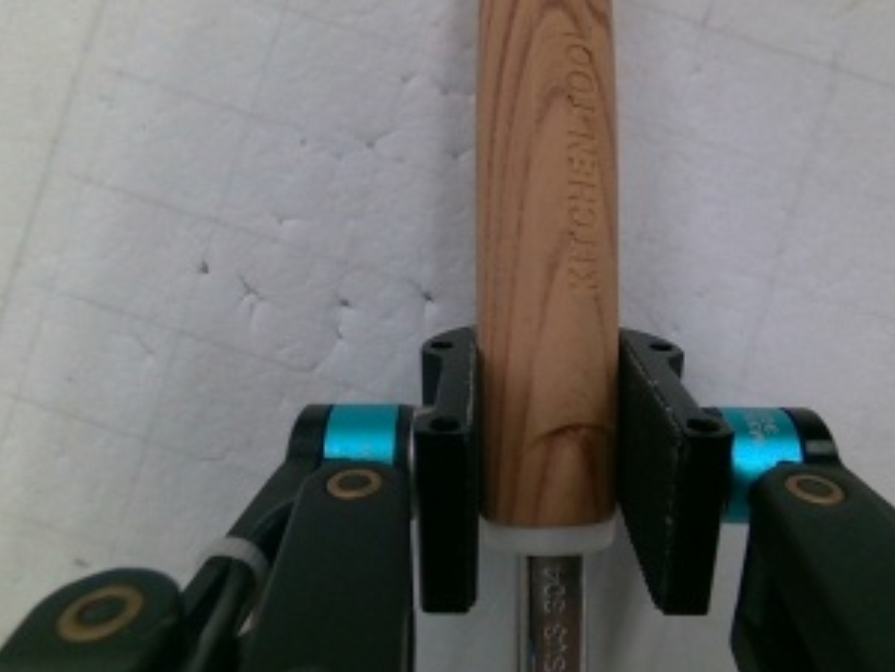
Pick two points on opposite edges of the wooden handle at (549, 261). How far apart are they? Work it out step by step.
Actual span ≈ 1.8 cm
Opposite edges: (477, 261), (616, 261)
Span in pixels = 616 - 477 = 139 px
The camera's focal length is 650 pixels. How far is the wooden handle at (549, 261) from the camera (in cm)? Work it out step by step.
Depth = focal length · actual span / span in pixels = 650 · 1.8 / 139 = 8.4 cm
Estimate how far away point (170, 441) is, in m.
0.111
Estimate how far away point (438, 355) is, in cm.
8.6
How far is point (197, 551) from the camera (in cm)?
11.1
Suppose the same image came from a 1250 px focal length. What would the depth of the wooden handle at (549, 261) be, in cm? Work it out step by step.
Depth = focal length · actual span / span in pixels = 1250 · 1.8 / 139 = 16.2 cm
